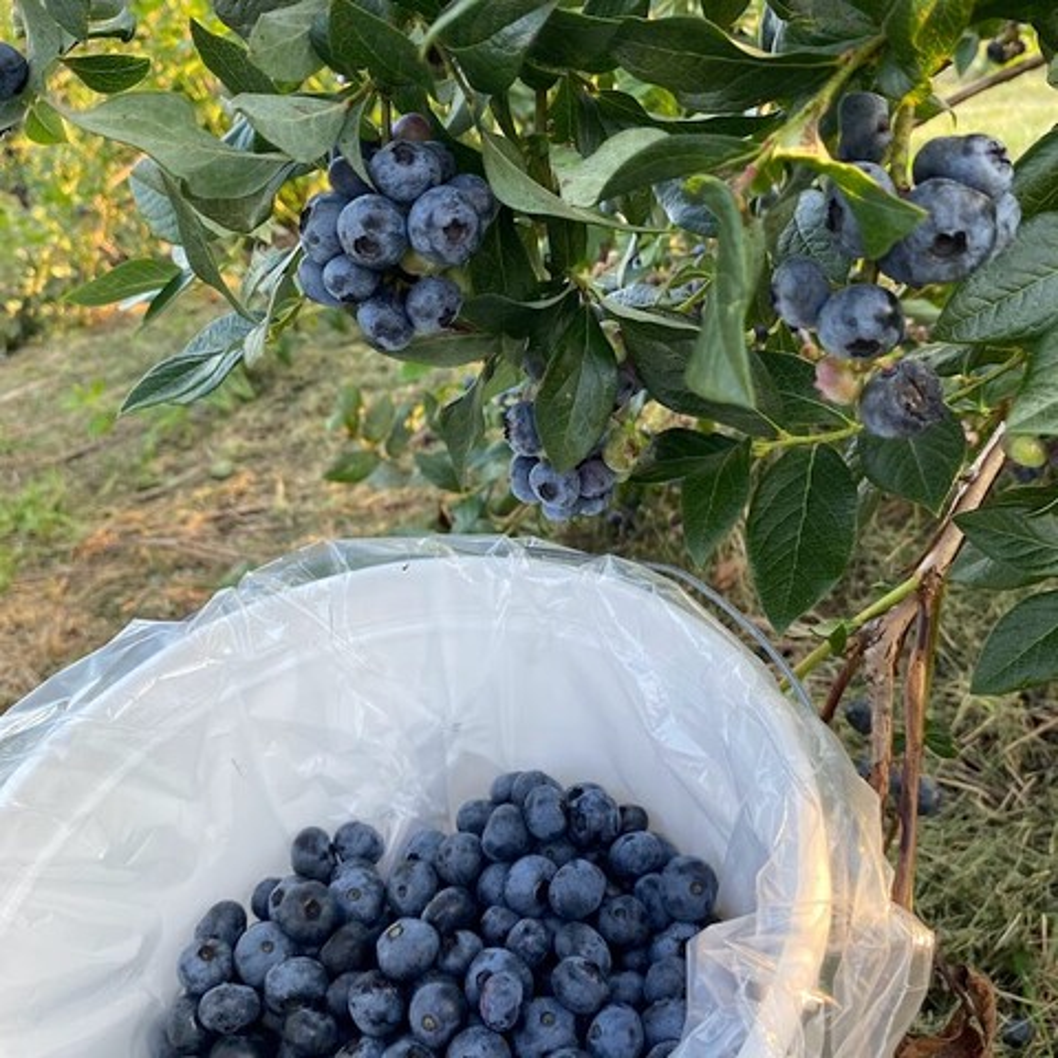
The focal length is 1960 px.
- What distance is the blueberry cluster seen at (913, 261) from the camera at?
- 11.6 inches
- Check whether the distance from the camera to the blueberry leaf seen at (801, 530) is below 6.6 inches. Yes or no?
- no
- What's the as-the-crow-flies distance from the blueberry seen at (944, 234) to the blueberry cluster seen at (913, 261)?
- 0.3 inches
- Is the gap between the camera and the point at (153, 746) smaller than 9 inches? Yes or no?
- no
- Estimate the camera's range to the blueberry seen at (944, 234).
- 11.4 inches
- For the log: distance between the blueberry leaf seen at (801, 530) and the point at (1026, 501)?
- 2.0 inches
- So how far away from us is the point at (104, 666) in this picture?
- 21.2 inches
